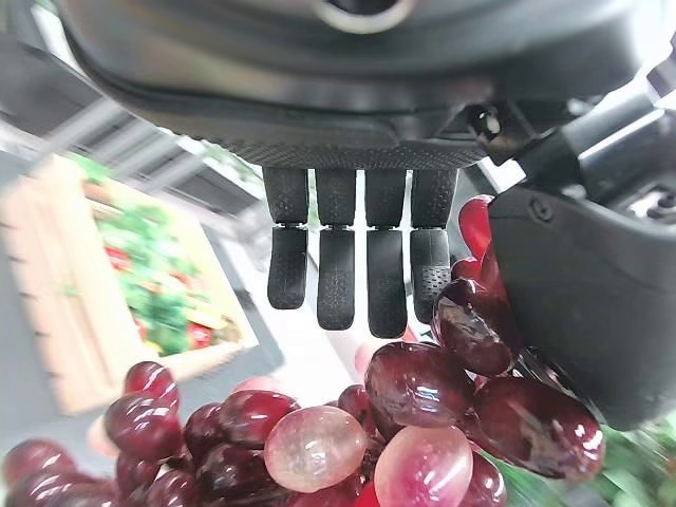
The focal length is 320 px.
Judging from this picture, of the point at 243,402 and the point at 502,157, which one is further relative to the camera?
the point at 243,402

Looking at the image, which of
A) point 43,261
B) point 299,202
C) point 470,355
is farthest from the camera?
point 43,261

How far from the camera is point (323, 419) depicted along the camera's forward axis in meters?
0.081

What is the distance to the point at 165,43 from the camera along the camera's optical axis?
4.4 centimetres

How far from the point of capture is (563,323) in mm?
66

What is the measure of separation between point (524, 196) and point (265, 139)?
0.052m

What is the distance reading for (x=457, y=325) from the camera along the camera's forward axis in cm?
7.9

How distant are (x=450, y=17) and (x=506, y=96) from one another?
0.015m

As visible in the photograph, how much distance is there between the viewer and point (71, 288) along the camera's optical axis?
0.450 meters

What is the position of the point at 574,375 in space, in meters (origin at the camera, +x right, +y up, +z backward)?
(0.048, -0.024, -0.070)

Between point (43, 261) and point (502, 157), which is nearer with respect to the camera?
point (502, 157)

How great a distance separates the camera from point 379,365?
0.077 m

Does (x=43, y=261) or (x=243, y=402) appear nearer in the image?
(x=243, y=402)

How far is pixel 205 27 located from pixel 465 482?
0.094 metres

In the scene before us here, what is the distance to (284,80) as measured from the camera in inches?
1.89

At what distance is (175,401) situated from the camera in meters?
0.113

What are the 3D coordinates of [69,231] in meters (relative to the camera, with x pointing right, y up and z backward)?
(-0.419, 0.049, -0.470)

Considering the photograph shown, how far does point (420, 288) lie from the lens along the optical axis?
0.122 meters

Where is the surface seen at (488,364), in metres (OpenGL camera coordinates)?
(0.031, -0.023, -0.075)

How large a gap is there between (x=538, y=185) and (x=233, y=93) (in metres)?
0.056

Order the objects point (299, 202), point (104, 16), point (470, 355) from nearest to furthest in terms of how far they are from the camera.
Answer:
1. point (104, 16)
2. point (470, 355)
3. point (299, 202)

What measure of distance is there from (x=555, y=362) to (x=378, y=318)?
0.073 metres

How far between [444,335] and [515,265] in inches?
0.97
